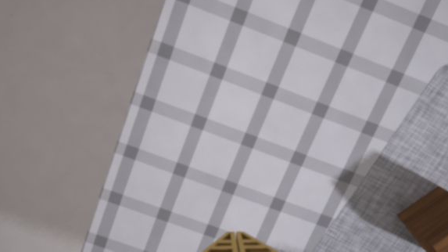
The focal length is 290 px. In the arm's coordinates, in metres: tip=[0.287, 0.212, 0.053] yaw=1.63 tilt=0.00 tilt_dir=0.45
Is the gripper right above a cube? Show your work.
Cube: at (434, 220)
Going straight down, the gripper lands at: (226, 166)
Error right in the picture ≈ 0.163 m
Error up in the picture ≈ -0.040 m
Picture right, in the arm's axes = (cos(yaw), sin(yaw)) = (cos(1.63), sin(1.63)) = (-0.059, 0.998)
Picture up, in the arm's axes = (-sin(yaw), cos(yaw)) = (-0.998, -0.059)
Move = error right × picture right + error up × picture up = 0.163 × (-0.059, 0.998) + (-0.040) × (-0.998, -0.059) = (0.030, 0.165) m
Target = tip + move = (0.287, 0.212) + (0.030, 0.165) = (0.317, 0.377) m
Length of the move = √(0.030² + 0.165²) = 0.168 m
Lined up (within 0.02 m)? 0.168 ≥ 0.02, so no
